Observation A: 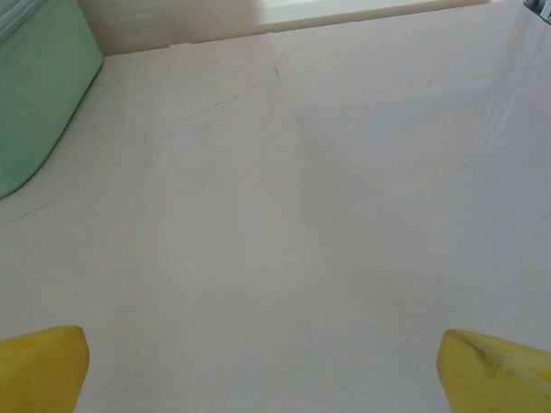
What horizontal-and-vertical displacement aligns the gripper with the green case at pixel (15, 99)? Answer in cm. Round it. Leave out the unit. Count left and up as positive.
17, 4
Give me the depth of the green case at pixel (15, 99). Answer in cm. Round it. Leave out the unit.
25
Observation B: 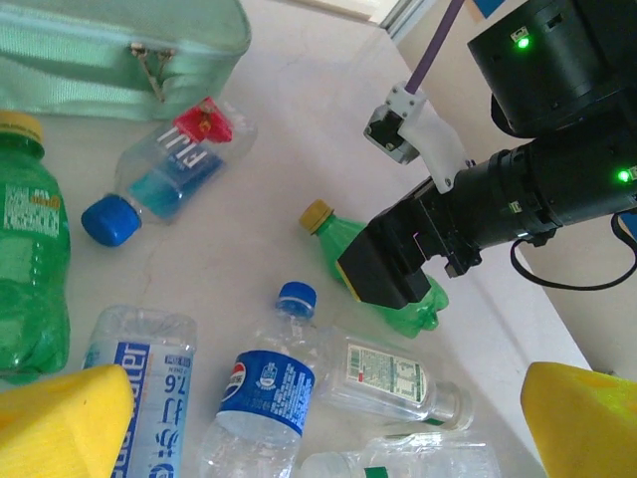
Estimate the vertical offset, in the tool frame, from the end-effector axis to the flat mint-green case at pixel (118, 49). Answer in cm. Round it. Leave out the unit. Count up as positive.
7
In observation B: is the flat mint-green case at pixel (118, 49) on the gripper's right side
No.
